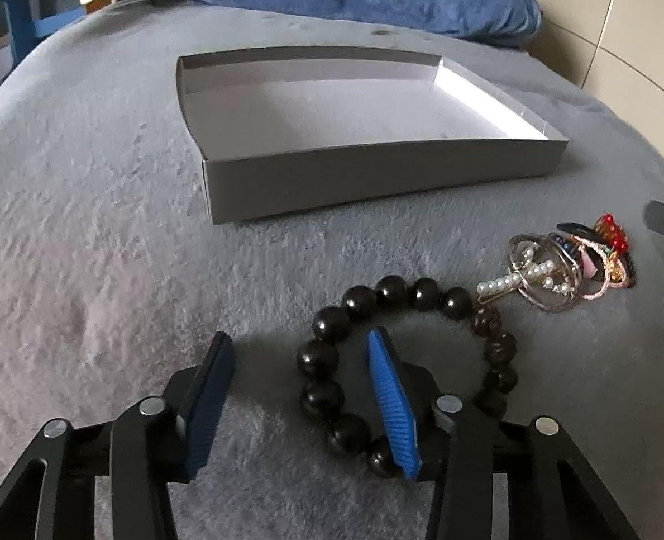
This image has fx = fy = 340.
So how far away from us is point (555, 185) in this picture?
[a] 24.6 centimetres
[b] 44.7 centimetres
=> a
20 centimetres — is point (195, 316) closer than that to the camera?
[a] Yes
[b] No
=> a
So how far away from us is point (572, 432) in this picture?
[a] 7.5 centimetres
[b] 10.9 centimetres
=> b
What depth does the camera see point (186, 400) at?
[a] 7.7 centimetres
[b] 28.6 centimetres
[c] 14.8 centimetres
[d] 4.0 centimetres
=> a
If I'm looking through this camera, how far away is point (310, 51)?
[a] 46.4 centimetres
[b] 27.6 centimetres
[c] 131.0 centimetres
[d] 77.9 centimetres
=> b
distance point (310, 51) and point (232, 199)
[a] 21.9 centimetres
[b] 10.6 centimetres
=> a
